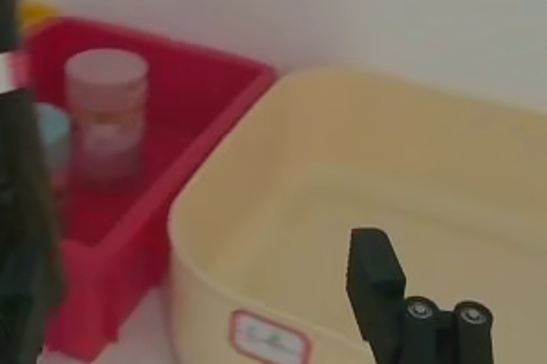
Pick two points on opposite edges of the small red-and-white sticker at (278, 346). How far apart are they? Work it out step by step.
Real span ≈ 3.0 cm
Opposite edges: (231, 327), (307, 358)
Span in pixels = √((307 - 231)² + (358 - 327)²) = 82 px
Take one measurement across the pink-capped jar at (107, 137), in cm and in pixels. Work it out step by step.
Real span ≈ 8.5 cm
Opposite edges: (107, 50), (107, 187)
Span in pixels = 187 - 50 = 137 px
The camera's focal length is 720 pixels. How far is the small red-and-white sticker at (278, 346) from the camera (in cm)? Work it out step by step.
Distance = focal length × real span / span in pixels = 720 × 3.0 / 82 = 26.3 cm
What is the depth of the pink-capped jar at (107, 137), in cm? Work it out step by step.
Distance = focal length × real span / span in pixels = 720 × 8.5 / 137 = 44.7 cm
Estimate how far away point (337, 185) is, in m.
0.474
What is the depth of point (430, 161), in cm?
46.0
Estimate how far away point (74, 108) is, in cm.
43.3
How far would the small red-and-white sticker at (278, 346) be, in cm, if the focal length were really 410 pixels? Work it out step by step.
Distance = focal length × real span / span in pixels = 410 × 3.0 / 82 = 15.0 cm
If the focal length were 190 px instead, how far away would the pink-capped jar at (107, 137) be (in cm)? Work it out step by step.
Distance = focal length × real span / span in pixels = 190 × 8.5 / 137 = 11.8 cm
